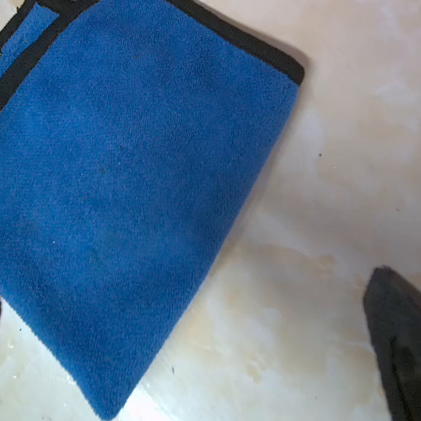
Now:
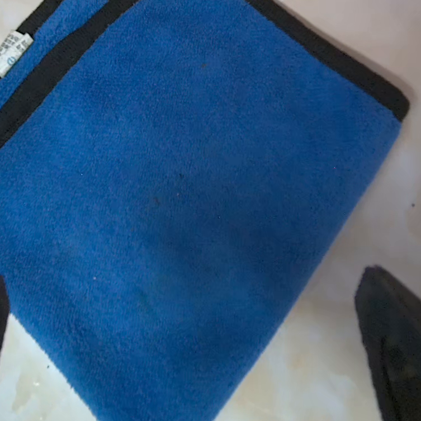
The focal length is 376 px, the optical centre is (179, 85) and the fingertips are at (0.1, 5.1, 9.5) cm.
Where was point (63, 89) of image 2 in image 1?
[24, 89]
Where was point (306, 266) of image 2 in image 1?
[227, 210]
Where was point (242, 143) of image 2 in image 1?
[170, 116]
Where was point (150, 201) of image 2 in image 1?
[98, 172]
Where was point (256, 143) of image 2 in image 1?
[182, 115]
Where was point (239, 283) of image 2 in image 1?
[173, 231]
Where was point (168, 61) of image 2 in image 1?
[108, 57]
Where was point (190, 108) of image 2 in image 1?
[127, 92]
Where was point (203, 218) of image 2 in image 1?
[142, 181]
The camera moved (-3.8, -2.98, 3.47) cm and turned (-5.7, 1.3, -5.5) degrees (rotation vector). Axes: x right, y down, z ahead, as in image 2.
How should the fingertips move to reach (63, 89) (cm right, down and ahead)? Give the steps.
Match in image 1: (24, 89)
Lens distortion: small
Without the rotation = (24, 89) rotated by (5.7, -1.3, 5.5) degrees = (15, 36)
Shift in y = 36 - 89 = -53 px
Pixels from centre = 36 - 85 = -49 px
Depth = (focal length · move down - pixels from centre · move ahead) / shift = (376 · (-2.98) - (-49) · 3.47) / (-53) = (-1120.48 - (-170.03)) / (-53) = -950.45 / (-53) = 17.9 cm
Right of the camera = (x - centre x) · depth / focal length = (63 - 179) · 17.9 / 376 = -5.5 cm
Down from the camera = (y - centre y) · depth / focal length = (89 - 85) · 17.9 / 376 = 0.2 cm
Offset = (right, down, depth) - fingertips = (-5.5, 0.2, 17.9) - (0.1, 5.1, 9.5) = (-5.6, -4.9, 8.4) cm
Between the fingers? no
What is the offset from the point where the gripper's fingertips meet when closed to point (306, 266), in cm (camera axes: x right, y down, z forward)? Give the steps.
Match in image 1: (227, 210)
Lens distortion: small
Without the rotation = (227, 210) rotated by (5.7, -1.3, 5.5) degrees = (207, 173)
Shift in x = 207 - 306 = -99 px
Pixels from centre = 207 - 179 = 28 px
Depth = (focal length · move right - pixels from centre · move ahead) / shift = (376 · (-3.8) - 28 · 3.47) / (-99) = (-1428.8 - 97.16) / (-99) = -1525.96 / (-99) = 15.4 cm
Right of the camera ≈ 5.3 cm
Down from the camera ≈ 7.0 cm
Offset = (right, down, depth) - fingertips = (5.3, 7.0, 15.4) - (0.1, 5.1, 9.5) = (5.2, 1.9, 5.9) cm
Between the fingers? no
